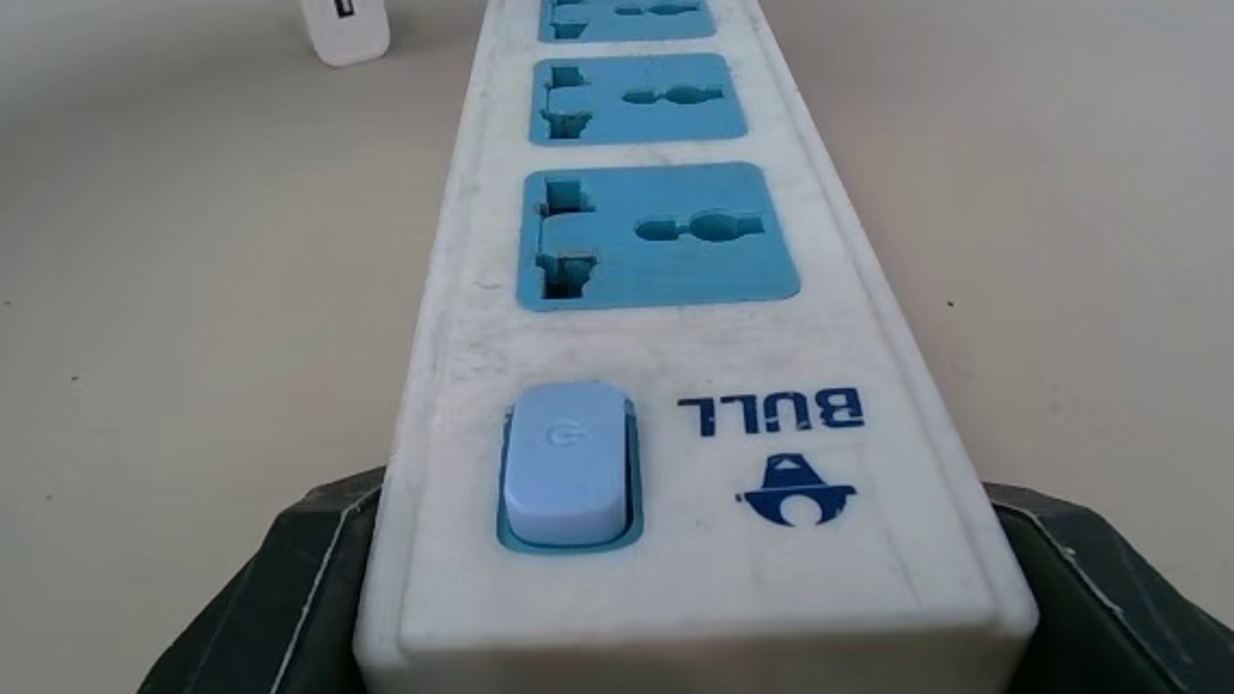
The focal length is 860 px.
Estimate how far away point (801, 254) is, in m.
0.101
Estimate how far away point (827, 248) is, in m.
0.103
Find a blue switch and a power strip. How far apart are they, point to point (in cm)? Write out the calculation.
Blue switch: at (569, 430), depth ≈ 7.5 cm
Power strip: at (688, 543), depth ≈ 7.1 cm
Gap in the image plane ≈ 1.4 cm
Depth gap = 7.5 - 7.1 = 0.4 cm
Total distance = √(gap in the image plane² + depth gap²) = √(1.4² + 0.4²) = 1.5 cm
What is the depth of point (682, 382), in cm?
8.5
